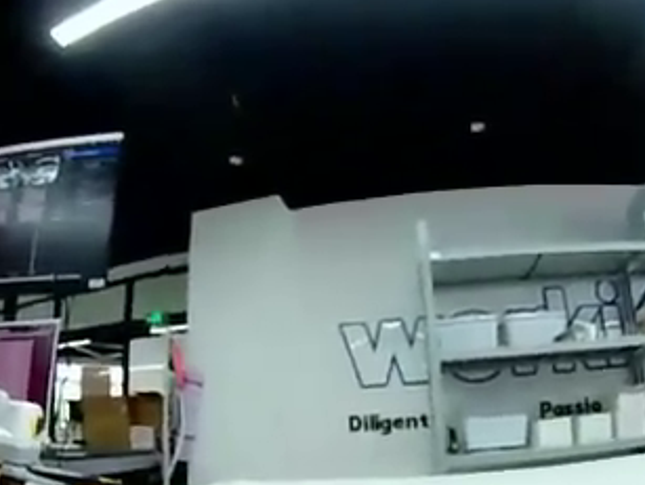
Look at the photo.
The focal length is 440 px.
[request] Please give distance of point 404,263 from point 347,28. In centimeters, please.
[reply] Roughly 161.3 centimeters
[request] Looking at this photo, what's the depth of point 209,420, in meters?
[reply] Roughly 2.714 meters
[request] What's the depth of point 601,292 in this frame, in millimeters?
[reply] Roughly 2684 millimeters
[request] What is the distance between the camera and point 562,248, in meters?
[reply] Roughly 2.298 meters
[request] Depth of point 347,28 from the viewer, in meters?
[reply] Roughly 2.225 meters
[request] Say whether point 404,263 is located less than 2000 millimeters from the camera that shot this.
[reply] No
